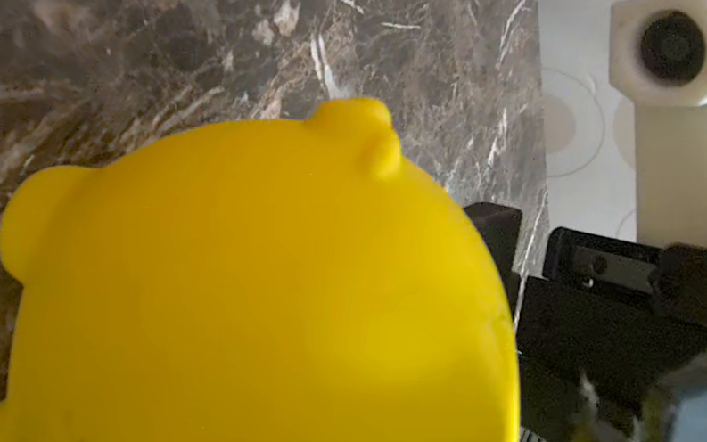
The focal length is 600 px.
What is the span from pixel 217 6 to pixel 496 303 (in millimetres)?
117

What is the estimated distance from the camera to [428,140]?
1.052 ft

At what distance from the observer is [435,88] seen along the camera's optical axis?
32.1 cm

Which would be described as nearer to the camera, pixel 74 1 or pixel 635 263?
pixel 74 1

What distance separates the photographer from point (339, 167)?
0.11 meters

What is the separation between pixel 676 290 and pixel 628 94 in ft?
0.18

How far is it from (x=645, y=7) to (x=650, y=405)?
121 millimetres

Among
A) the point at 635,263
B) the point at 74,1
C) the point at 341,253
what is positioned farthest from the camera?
the point at 635,263

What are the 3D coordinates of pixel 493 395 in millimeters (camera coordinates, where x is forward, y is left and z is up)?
(106, -21, -25)

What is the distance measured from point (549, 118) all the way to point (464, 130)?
24.8cm

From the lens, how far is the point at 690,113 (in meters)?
0.19

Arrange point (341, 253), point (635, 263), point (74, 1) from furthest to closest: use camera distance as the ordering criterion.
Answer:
point (635, 263) → point (74, 1) → point (341, 253)

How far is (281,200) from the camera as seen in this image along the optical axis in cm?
10.3

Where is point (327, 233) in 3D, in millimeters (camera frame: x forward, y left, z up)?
(102, 5, -1)

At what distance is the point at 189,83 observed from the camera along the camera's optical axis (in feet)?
0.56

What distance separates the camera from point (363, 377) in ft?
0.32

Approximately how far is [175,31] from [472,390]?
0.12m

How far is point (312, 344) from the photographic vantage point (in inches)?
3.75

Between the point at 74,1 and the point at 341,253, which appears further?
the point at 74,1

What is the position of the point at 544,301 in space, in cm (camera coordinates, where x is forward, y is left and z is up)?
(23.5, -6.6, -2.5)

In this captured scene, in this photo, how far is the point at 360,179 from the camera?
11.0 cm
